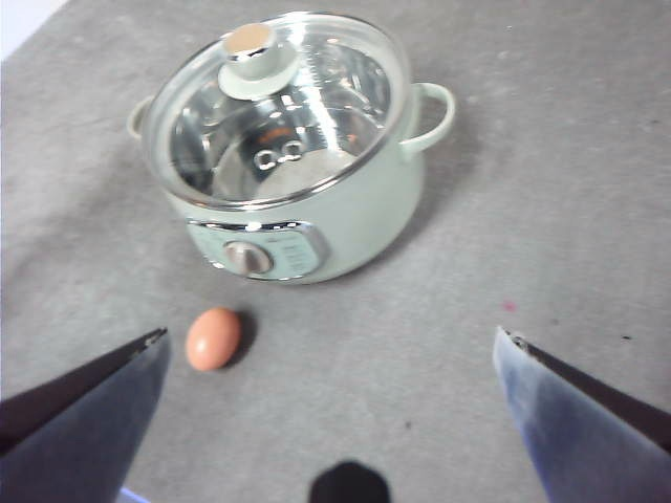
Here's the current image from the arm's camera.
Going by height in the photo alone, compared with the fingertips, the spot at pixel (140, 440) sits lower.
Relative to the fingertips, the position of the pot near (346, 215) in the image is higher.
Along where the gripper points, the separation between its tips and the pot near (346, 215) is 0.24 metres.
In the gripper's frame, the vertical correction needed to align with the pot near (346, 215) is 0.04 metres down.
